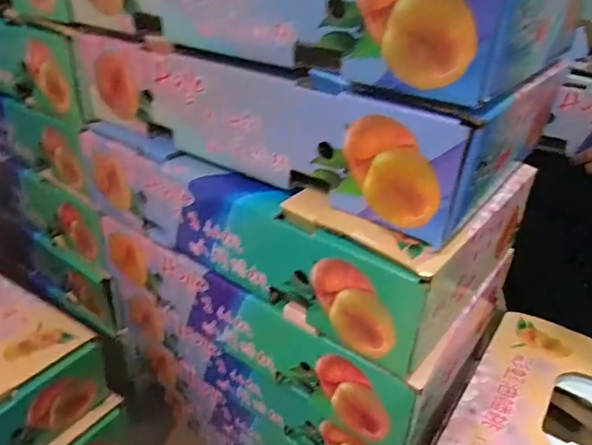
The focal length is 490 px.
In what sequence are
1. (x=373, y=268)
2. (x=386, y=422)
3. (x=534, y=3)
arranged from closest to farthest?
(x=534, y=3) < (x=373, y=268) < (x=386, y=422)

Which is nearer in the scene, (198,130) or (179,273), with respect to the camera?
(198,130)

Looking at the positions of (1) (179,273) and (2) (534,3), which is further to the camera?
(1) (179,273)

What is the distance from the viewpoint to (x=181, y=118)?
1.462ft

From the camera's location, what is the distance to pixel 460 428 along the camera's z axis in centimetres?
44.8

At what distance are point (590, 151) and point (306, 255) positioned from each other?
472mm

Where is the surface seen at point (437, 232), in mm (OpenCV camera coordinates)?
(96, 7, 333)

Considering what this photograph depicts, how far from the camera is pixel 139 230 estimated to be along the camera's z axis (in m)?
0.52

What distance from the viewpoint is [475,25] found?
0.26m

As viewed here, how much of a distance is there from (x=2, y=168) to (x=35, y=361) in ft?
1.18

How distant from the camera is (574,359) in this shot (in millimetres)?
524

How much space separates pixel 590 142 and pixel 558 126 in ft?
0.15

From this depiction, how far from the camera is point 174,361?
2.080ft

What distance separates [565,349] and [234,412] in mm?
384

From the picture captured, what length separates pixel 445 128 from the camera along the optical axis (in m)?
0.30

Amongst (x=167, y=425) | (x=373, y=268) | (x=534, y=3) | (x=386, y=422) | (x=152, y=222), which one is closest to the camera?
(x=534, y=3)

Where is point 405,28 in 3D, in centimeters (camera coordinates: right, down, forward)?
(6.3, -11.2, 28.6)

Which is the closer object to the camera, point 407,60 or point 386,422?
point 407,60

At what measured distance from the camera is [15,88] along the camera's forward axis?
0.59 metres

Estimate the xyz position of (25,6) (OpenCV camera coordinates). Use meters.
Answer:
(-0.284, -0.226, 0.518)

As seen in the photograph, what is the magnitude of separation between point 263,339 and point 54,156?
0.35 metres

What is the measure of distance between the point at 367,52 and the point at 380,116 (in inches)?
1.65

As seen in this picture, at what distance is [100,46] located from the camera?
475 mm
